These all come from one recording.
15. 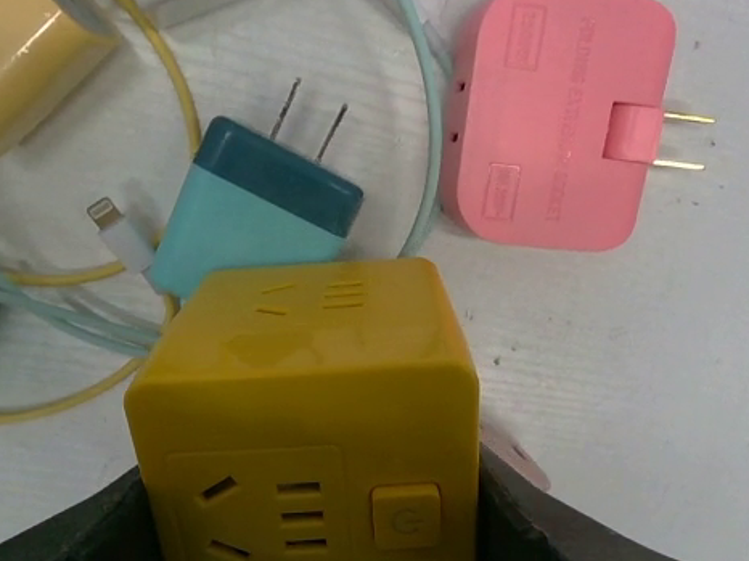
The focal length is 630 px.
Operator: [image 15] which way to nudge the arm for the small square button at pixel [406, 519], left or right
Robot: Should be right.
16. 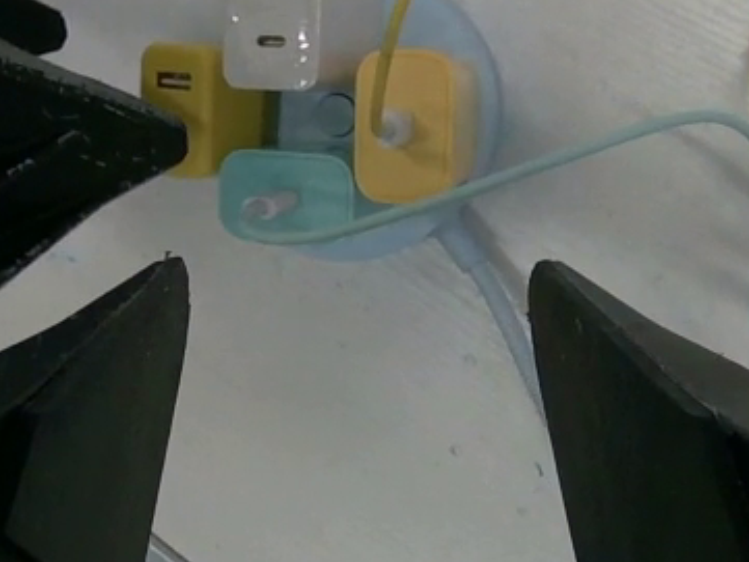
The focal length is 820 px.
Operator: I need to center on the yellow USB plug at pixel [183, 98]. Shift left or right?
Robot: Looks like left.
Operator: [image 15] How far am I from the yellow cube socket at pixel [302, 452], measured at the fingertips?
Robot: 4.7 centimetres away.
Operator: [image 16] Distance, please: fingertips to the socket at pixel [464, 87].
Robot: Roughly 10.0 centimetres.
